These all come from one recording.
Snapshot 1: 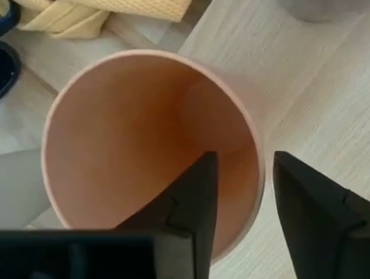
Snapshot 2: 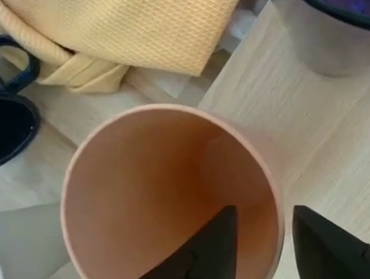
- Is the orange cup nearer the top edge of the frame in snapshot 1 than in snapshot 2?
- Yes
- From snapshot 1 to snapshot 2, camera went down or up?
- Up
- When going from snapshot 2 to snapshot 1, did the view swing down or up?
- Down
